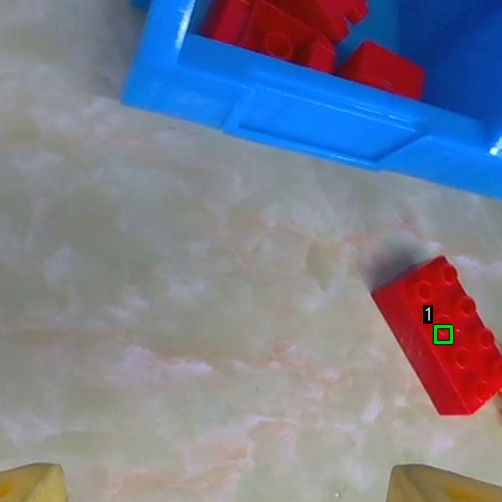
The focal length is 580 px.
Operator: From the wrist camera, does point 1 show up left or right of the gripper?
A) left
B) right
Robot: B
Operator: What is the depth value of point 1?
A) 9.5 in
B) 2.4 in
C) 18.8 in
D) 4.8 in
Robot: A
